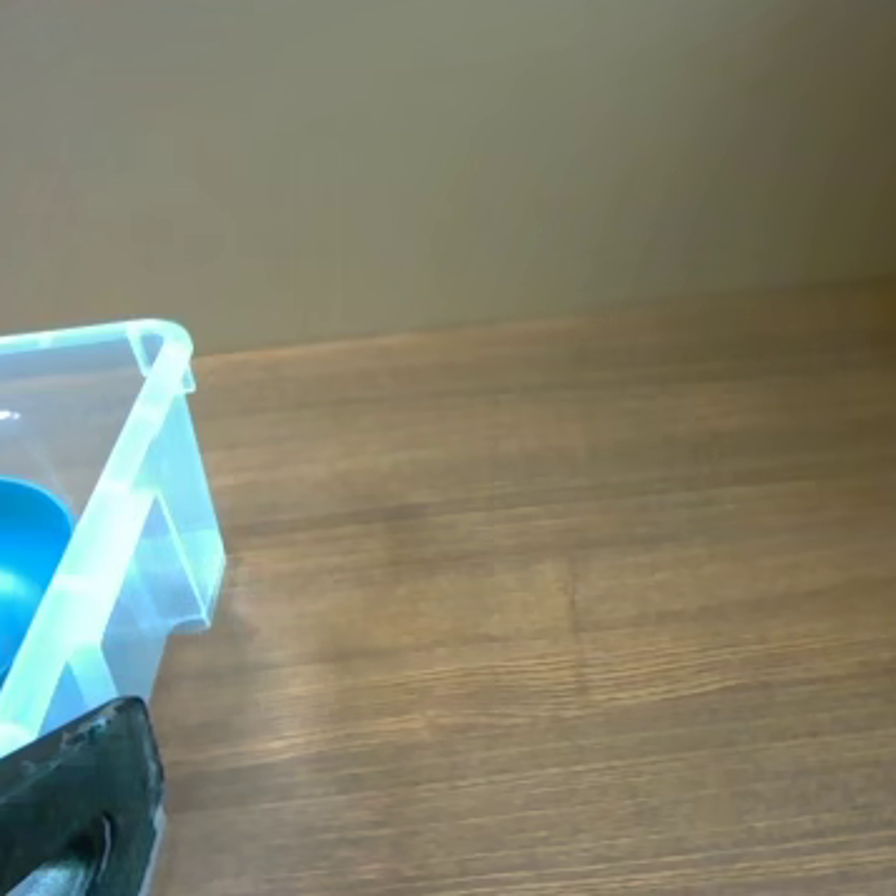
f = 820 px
### How far must the jaws travel forward to reach the level of the container @ (151, 498) in meters?
~0.231 m

### Is the container @ (151, 498) on the gripper's right or left side?
left

